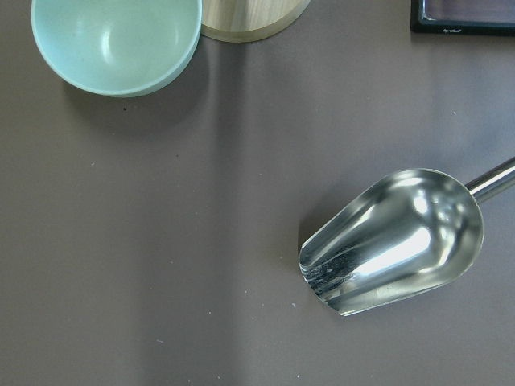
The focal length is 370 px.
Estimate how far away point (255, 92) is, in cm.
34.1
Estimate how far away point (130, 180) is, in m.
0.339
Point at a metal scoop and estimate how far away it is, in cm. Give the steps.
Position in the image: (408, 236)
Endpoints: (393, 173), (433, 287)
Span in pixels = √((433 - 393)² + (287 - 173)²) = 121 px
Real span ≈ 9.9 cm
Depth = focal length × real span / span in pixels = 370 × 9.9 / 121 = 30.3 cm
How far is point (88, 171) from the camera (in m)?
0.340
